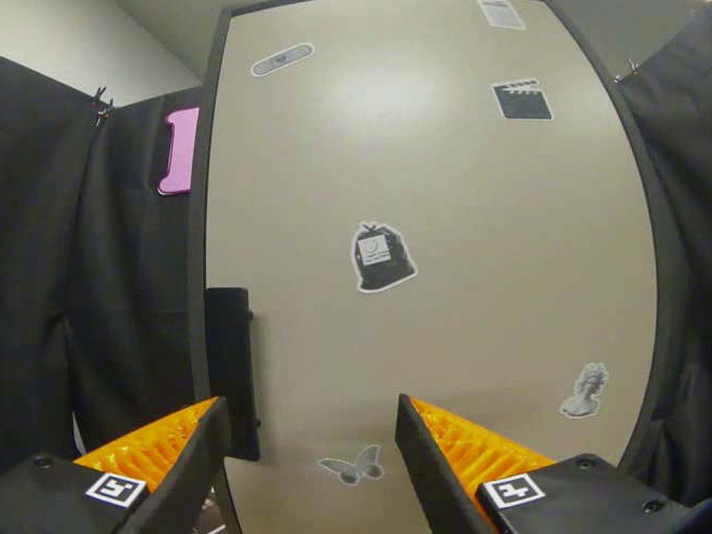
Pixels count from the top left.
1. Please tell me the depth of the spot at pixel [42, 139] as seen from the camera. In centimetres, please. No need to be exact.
Around 72 cm.
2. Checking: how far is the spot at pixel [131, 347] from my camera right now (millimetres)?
Its depth is about 733 mm.
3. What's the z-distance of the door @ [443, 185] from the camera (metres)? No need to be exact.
Close to 0.23 m.
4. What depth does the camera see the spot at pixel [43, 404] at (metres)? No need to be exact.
The depth is 0.64 m.
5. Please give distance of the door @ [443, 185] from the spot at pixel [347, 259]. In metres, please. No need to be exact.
0.09 m or so.
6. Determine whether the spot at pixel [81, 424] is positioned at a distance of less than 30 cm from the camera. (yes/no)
No.
